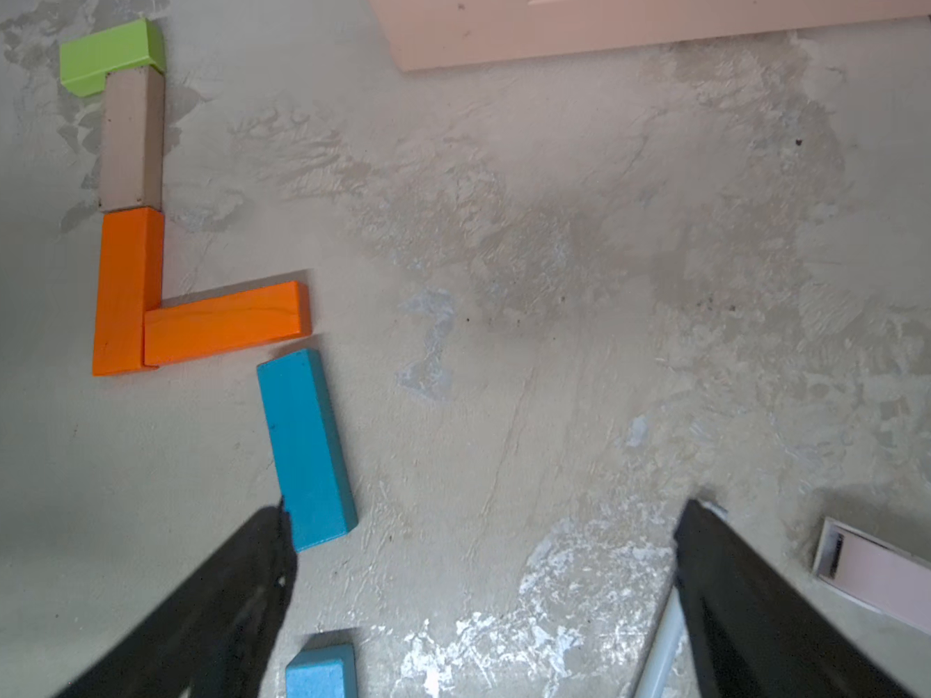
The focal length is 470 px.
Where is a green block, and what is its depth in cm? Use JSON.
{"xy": [126, 46], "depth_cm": 30.4}
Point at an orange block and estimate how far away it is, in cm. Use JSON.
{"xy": [131, 229], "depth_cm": 27.7}
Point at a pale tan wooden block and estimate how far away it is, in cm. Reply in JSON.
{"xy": [136, 87], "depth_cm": 29.8}
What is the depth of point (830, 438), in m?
0.233
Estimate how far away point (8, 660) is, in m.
0.244
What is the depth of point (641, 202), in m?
0.267
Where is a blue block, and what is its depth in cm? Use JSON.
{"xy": [298, 409], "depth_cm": 24.4}
